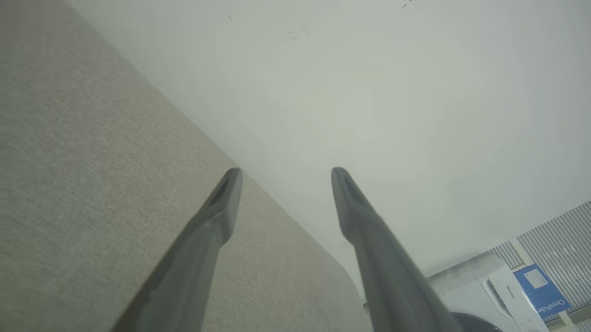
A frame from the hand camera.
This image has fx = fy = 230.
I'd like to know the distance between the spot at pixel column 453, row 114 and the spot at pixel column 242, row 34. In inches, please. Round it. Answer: 25 inches.
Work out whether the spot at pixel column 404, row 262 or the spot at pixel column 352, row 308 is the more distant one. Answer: The spot at pixel column 352, row 308.
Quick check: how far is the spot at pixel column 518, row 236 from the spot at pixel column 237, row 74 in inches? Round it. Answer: 55 inches.
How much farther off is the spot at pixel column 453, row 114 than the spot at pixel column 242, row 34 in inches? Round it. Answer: 7 inches.
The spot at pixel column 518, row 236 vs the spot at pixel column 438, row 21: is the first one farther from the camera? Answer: Yes.
